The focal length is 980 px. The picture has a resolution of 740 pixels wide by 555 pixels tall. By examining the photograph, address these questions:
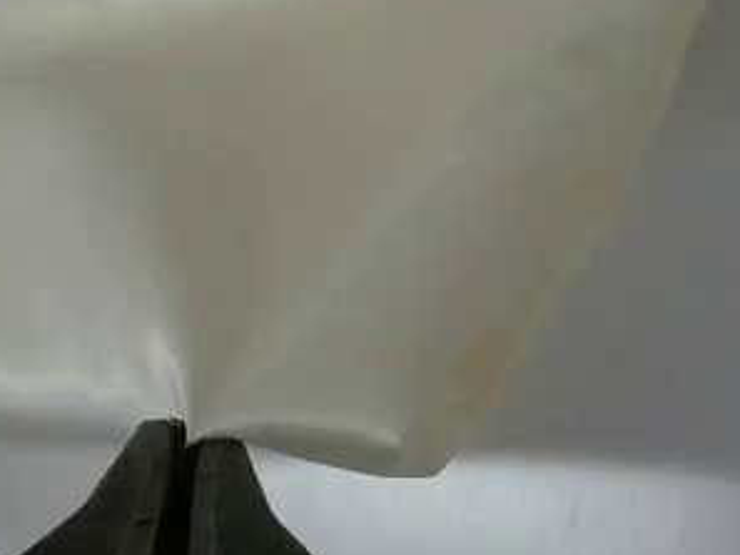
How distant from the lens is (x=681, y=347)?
1.216 ft

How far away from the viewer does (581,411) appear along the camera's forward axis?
38.0cm

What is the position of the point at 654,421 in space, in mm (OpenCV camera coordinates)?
(101, 53, 368)

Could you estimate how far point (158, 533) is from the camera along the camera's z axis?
9.9cm

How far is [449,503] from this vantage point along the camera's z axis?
39.4cm

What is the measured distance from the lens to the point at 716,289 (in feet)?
1.216

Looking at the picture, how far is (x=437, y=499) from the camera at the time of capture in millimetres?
396

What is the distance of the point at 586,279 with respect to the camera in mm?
392

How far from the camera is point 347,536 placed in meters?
0.409

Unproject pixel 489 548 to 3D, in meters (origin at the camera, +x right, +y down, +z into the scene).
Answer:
(0.045, 0.105, 0.382)

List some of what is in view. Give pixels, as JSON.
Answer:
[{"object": "cloth", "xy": [232, 205]}]
